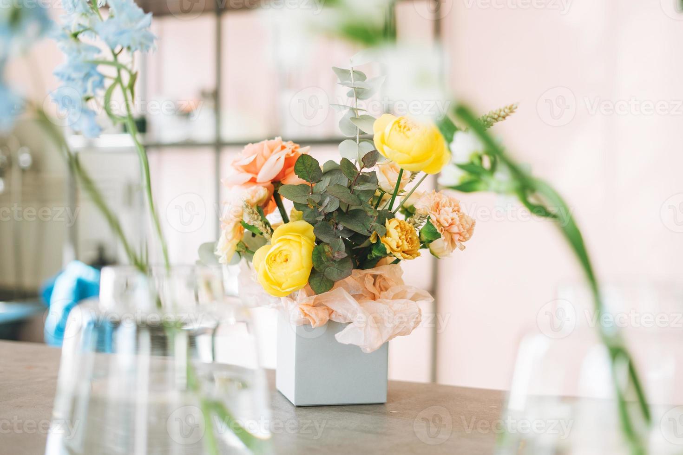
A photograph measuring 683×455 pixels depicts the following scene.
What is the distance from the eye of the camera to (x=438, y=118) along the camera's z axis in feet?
1.57

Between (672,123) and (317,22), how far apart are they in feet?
7.37

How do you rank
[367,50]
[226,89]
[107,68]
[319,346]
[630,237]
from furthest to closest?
[226,89]
[630,237]
[107,68]
[319,346]
[367,50]

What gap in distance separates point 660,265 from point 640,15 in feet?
3.02

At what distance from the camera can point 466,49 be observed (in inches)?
93.1

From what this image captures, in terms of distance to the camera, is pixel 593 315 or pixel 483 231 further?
pixel 483 231

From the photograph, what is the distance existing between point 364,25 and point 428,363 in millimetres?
2342

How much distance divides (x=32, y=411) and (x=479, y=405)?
535 millimetres

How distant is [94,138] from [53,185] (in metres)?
2.90

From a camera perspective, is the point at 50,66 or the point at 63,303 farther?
the point at 50,66

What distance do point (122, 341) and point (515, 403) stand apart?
232mm

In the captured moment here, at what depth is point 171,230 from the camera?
2.88 metres

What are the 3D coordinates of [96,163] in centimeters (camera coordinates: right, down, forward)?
(-124, -32, 304)

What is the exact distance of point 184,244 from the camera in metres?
2.83

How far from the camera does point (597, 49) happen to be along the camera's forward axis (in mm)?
2258

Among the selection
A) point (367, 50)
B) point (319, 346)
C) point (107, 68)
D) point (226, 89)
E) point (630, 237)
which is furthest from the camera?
point (226, 89)

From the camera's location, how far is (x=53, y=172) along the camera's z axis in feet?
10.2

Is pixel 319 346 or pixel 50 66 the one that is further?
pixel 50 66

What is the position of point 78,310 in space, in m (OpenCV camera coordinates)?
(-0.18, 0.06, 0.42)

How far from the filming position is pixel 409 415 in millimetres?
707

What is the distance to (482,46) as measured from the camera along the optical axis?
7.72 feet

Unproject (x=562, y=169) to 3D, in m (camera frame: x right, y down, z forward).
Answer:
(0.85, -0.22, 2.31)

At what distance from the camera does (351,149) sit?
70 cm
